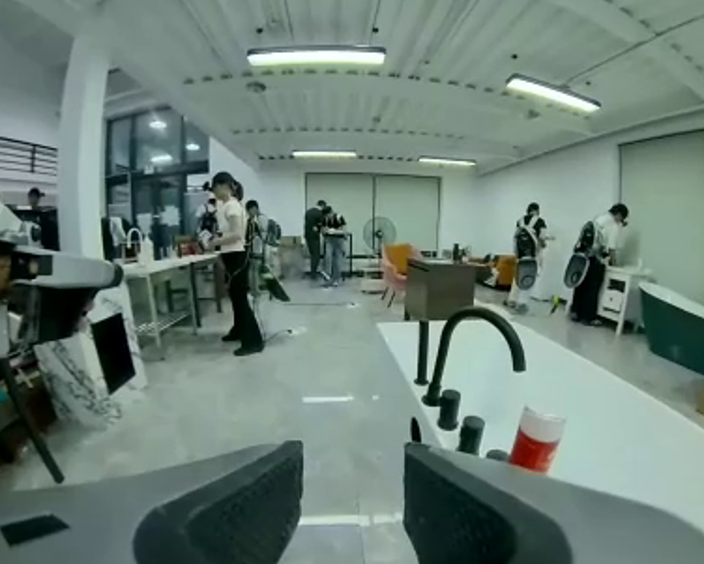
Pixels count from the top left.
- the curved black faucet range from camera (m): 0.6
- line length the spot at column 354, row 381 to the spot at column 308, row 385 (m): 0.3
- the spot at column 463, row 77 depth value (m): 2.9
